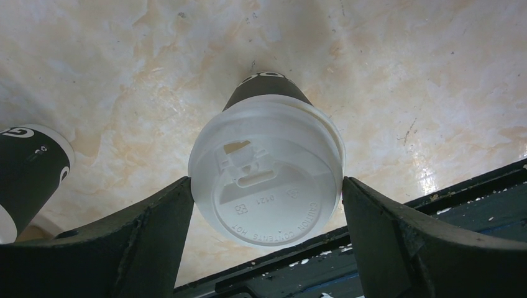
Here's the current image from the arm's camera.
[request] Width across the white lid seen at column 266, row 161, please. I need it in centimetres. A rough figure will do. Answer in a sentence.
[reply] The true width of the white lid seen at column 266, row 161 is 8 cm.
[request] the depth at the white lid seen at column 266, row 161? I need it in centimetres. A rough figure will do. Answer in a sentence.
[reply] The white lid seen at column 266, row 161 lies at roughly 13 cm from the camera.
